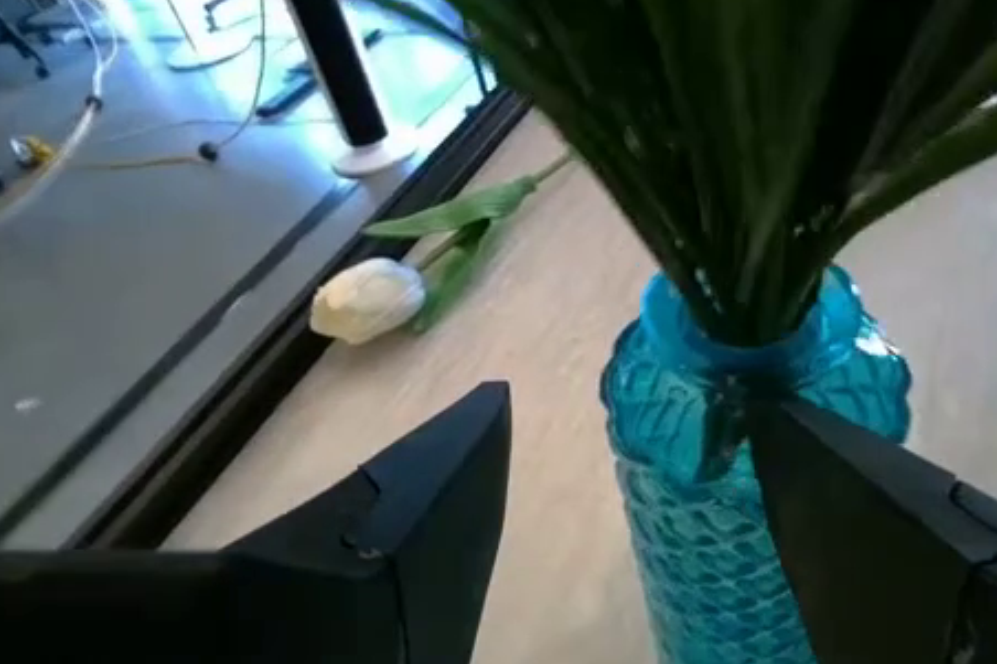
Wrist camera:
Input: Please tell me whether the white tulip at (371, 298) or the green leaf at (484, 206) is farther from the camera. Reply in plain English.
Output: The green leaf is more distant.
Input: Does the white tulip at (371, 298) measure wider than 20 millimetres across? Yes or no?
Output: Yes
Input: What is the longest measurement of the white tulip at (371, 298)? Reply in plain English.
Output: Roughly 50 millimetres at its longest.
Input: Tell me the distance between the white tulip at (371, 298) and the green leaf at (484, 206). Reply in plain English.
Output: It's about 86 millimetres.
